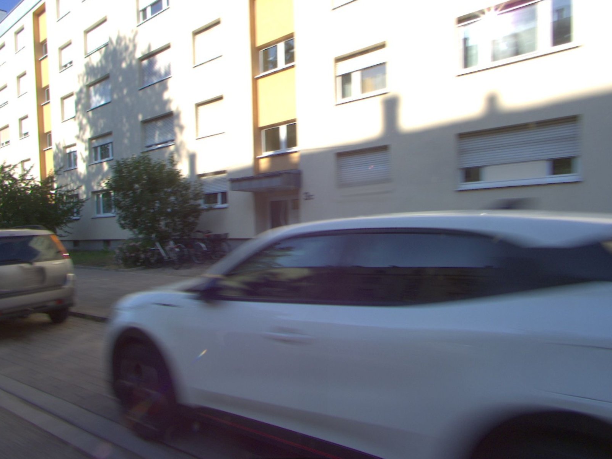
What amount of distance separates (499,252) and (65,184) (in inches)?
864

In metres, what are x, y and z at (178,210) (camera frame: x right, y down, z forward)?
(-5.44, -0.80, 15.81)

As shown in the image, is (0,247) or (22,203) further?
(22,203)

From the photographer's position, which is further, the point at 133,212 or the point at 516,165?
the point at 133,212

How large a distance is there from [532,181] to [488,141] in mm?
1342

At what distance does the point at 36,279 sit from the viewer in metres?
5.34

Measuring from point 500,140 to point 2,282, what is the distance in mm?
10199

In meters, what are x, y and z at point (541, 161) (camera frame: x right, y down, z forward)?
(5.35, -1.49, 8.78)

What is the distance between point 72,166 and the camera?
22.2 meters

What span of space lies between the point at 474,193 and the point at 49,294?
907 cm

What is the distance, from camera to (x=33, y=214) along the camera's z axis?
17052 millimetres

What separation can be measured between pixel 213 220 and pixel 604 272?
14142mm

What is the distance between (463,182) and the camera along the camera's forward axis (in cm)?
977

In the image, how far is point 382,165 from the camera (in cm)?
1091

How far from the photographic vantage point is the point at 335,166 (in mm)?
11612

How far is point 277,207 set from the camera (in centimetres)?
1458

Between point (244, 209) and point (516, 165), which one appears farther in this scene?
point (244, 209)

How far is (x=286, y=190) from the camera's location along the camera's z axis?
521 inches

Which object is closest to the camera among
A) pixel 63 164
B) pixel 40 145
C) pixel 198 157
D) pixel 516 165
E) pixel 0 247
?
pixel 0 247

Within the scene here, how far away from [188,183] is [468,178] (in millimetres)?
9120

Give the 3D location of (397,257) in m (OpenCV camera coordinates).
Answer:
(0.45, 0.13, 1.86)

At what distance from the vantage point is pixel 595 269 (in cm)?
147

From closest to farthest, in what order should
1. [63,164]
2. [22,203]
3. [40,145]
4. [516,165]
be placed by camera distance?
[516,165], [22,203], [63,164], [40,145]
